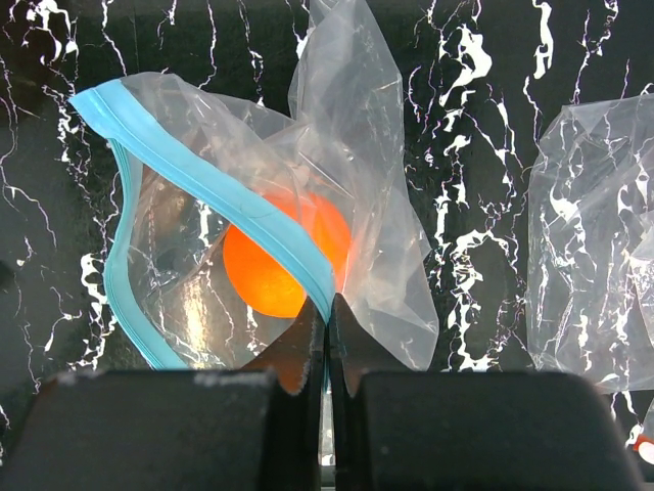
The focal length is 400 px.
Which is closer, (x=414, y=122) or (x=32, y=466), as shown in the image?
(x=32, y=466)

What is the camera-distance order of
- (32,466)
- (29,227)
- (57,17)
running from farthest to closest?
(29,227) > (57,17) > (32,466)

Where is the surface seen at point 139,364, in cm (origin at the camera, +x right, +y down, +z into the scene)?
(-16.6, 10.0, 34.5)

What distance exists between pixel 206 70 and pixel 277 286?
181mm

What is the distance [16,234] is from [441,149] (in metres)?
0.35

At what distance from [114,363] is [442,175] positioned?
0.32 metres

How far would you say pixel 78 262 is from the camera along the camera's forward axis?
327 millimetres

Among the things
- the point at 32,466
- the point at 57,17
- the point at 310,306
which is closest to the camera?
the point at 32,466

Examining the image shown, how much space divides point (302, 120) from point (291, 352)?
24.4cm

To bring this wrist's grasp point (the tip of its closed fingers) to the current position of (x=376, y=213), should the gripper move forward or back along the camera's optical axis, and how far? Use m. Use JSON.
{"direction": "forward", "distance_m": 0.168}

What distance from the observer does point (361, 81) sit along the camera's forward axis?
0.973ft

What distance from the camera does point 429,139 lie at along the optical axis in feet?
1.01

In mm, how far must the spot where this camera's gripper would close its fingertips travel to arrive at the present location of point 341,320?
37

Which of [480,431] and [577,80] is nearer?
[480,431]

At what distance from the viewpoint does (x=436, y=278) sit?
1.086 ft

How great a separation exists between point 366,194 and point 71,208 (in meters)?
0.24

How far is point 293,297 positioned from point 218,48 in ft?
0.65

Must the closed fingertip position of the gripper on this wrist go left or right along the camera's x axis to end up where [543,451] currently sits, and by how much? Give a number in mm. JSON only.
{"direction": "right", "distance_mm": 18}

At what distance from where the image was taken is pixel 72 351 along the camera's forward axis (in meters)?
0.34

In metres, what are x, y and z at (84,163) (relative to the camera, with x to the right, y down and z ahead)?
(-0.194, -0.068, 0.311)

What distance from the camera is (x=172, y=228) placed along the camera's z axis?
1.028ft

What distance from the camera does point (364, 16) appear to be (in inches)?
11.41

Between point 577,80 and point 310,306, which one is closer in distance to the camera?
point 310,306

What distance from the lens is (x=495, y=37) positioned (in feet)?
0.96

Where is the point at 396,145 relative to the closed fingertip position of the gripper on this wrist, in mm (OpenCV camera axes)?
(52, -99, 159)

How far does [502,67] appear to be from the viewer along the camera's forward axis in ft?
0.98

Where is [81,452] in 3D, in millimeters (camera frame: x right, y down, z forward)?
(-19, 16, 30)
